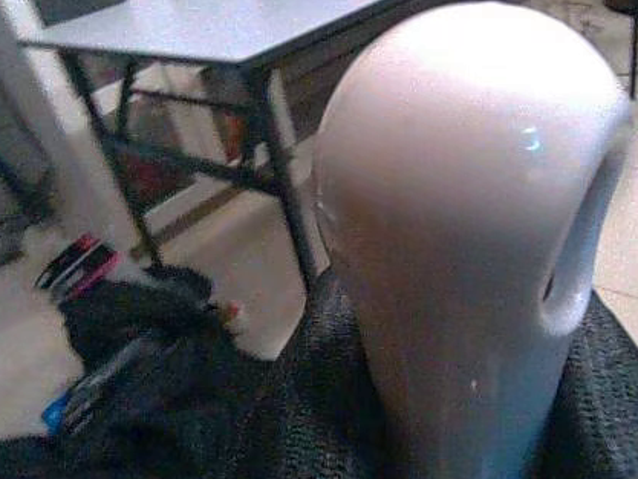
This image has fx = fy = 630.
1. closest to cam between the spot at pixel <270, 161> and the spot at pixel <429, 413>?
the spot at pixel <429, 413>
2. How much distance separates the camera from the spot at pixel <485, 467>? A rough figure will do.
6 centimeters
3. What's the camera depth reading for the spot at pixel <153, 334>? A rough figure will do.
101 centimeters
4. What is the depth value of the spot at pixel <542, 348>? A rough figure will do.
6 centimeters
